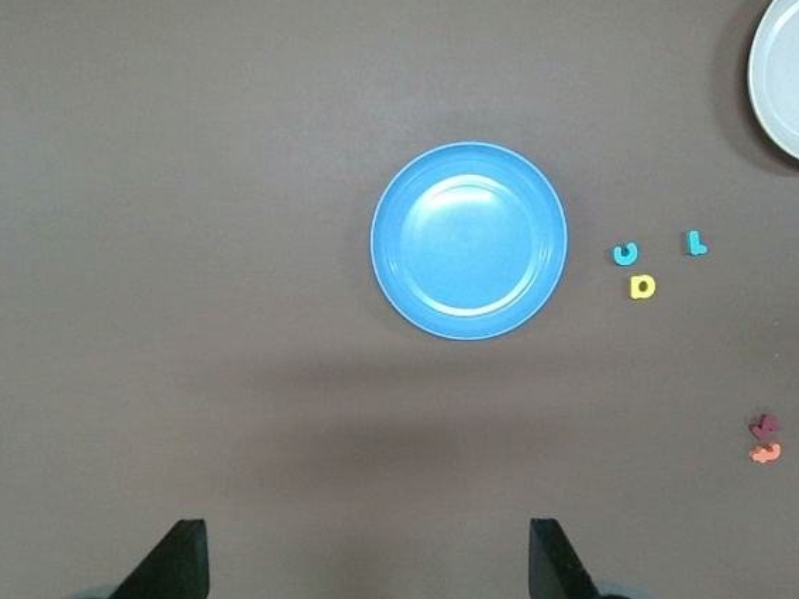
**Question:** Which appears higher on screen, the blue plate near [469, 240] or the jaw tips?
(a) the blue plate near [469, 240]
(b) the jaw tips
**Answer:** (a) the blue plate near [469, 240]

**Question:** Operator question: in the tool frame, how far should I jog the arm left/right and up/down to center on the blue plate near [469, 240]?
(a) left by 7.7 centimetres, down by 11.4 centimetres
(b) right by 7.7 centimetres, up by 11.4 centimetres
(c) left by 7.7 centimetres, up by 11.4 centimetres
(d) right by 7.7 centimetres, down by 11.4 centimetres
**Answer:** (b) right by 7.7 centimetres, up by 11.4 centimetres

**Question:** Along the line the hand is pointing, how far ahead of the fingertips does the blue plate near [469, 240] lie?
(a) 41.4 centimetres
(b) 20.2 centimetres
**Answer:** (a) 41.4 centimetres

